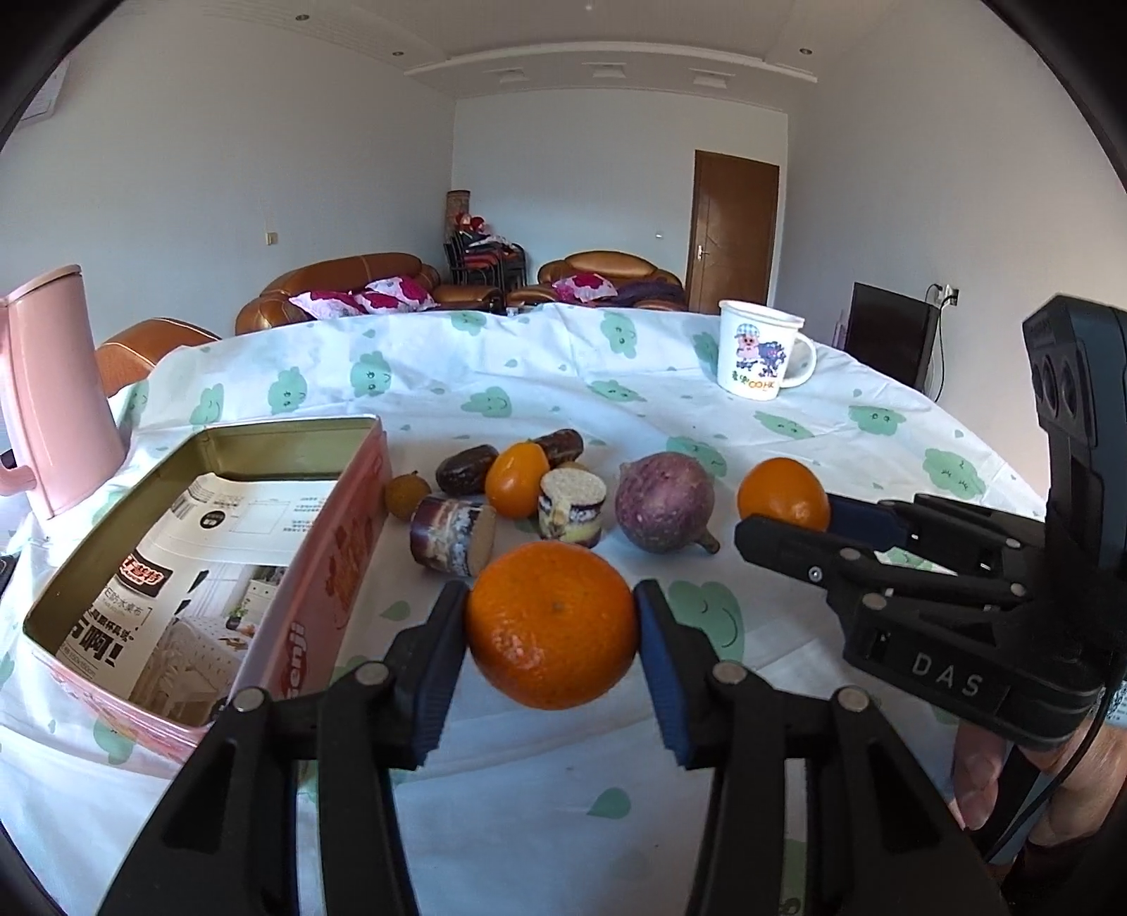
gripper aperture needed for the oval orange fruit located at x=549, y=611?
4.2cm
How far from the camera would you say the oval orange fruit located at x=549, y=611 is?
10.0cm
